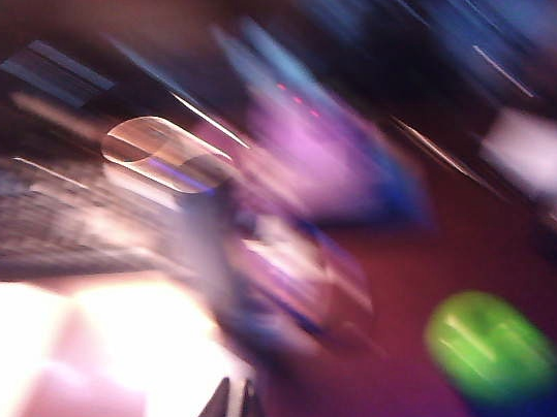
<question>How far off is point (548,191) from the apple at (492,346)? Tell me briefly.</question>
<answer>The distance of the apple at (492,346) from point (548,191) is about 10.1 inches.</answer>
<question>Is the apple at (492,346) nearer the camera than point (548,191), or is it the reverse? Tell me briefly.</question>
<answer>Of the apple at (492,346) and point (548,191), nearest the camera position is the apple at (492,346).</answer>
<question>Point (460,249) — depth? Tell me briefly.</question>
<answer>Measured from the camera, point (460,249) is 19.7 inches away.</answer>
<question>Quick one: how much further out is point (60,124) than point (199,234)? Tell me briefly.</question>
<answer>Measured from the camera, point (60,124) sits behind point (199,234) by 12.6 inches.</answer>
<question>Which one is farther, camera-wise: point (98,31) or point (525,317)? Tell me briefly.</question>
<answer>Of point (98,31) and point (525,317), the one with the larger depth is point (98,31).</answer>
